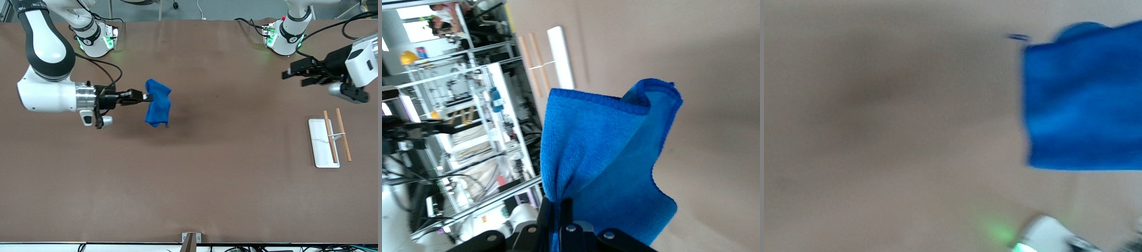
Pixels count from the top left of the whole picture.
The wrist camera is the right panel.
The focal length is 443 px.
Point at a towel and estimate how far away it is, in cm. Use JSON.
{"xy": [1100, 96], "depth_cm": 44.8}
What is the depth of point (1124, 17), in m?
1.033
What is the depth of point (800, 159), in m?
0.649
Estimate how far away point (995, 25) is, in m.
0.793
